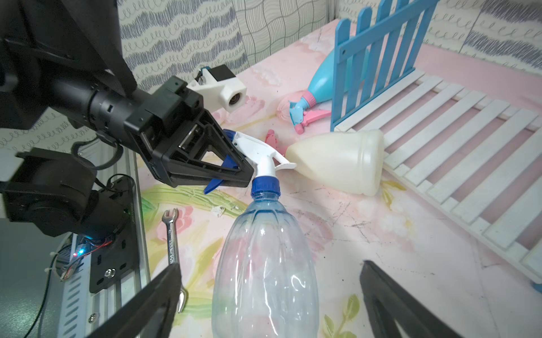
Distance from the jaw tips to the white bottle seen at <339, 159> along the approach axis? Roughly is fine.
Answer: 154 mm
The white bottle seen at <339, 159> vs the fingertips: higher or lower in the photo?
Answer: higher
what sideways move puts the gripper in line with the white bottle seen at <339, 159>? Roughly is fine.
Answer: 88 mm right
